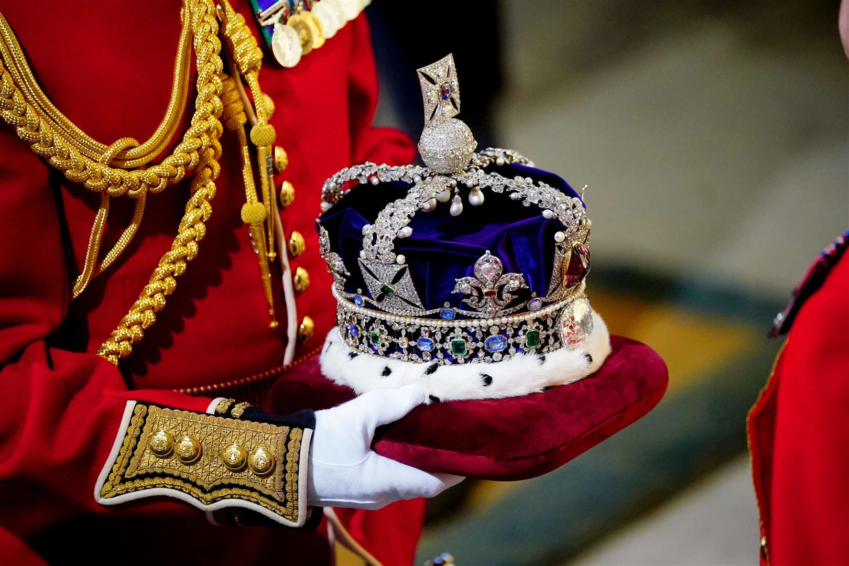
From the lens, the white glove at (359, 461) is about 1062 millimeters away.
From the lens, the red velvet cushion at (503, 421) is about 1034 millimeters away.
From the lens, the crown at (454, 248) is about 1048 millimeters away.
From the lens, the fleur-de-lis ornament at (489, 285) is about 1048 millimeters away.
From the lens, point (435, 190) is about 1089 millimeters away.
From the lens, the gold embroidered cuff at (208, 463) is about 1064 millimeters away.
